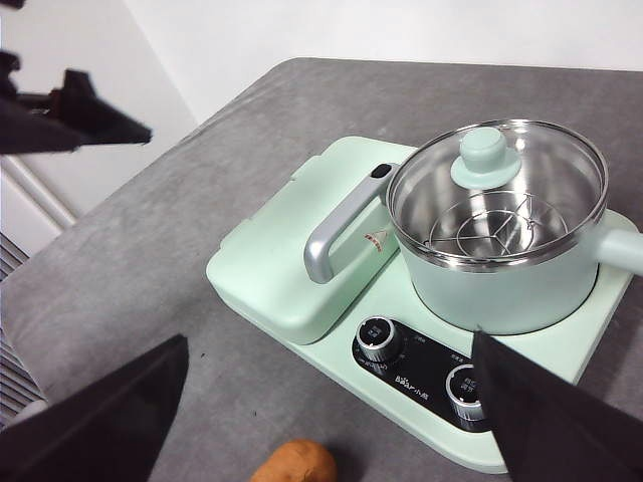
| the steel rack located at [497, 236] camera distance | 0.377 m |
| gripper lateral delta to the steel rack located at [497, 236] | right: 0.139 m |
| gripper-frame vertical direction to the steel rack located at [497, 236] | down |
